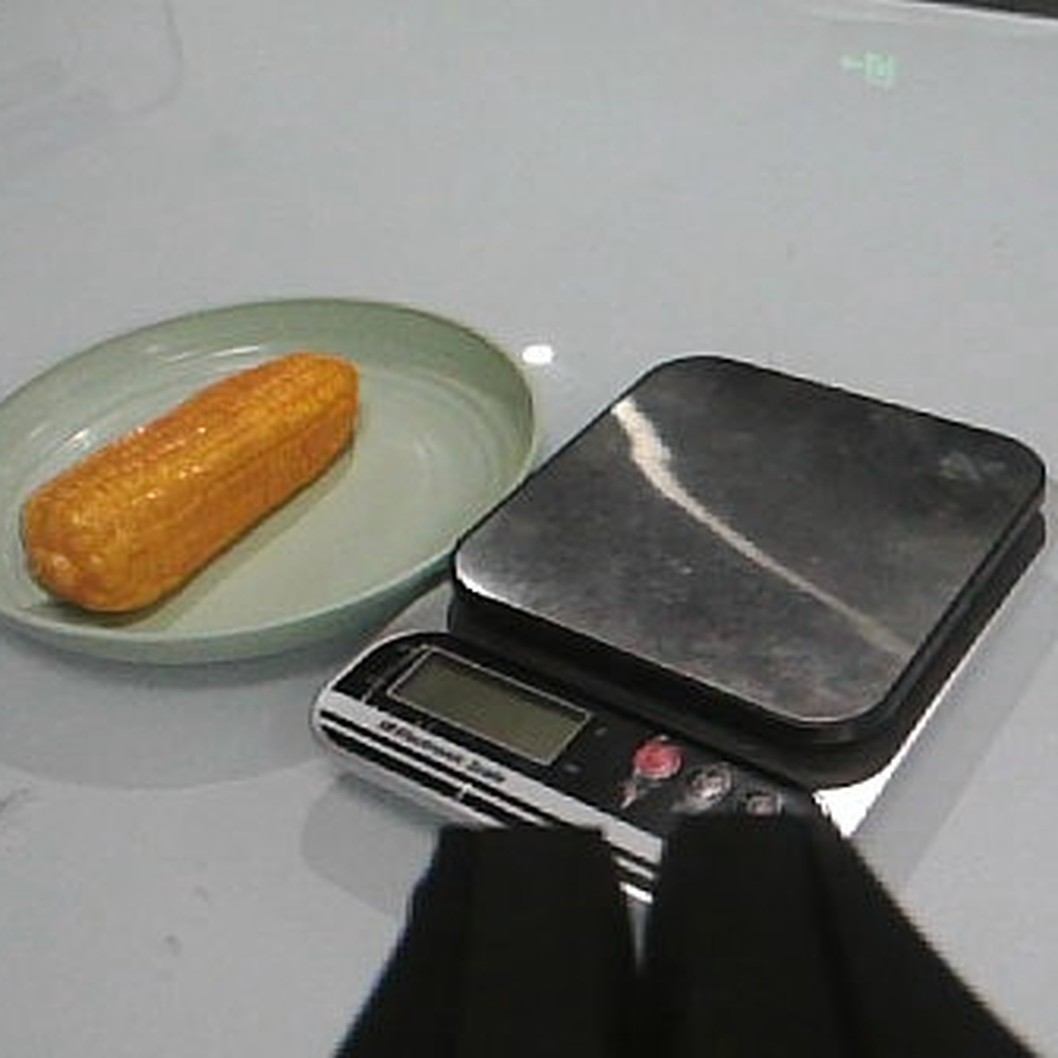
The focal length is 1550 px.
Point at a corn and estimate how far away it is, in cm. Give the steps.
Location: (124, 524)
Edges: (160, 416), (235, 540)
Size in the image = sqrt((235 - 160)^2 + (540 - 416)^2) = 145 px
True size ≈ 4.6 cm
Distance = focal length * true size / size in the image = 1550 * 4.6 / 145 = 49.2 cm
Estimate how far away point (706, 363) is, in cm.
51.5
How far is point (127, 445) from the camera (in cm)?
48.5
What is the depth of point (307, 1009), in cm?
36.9
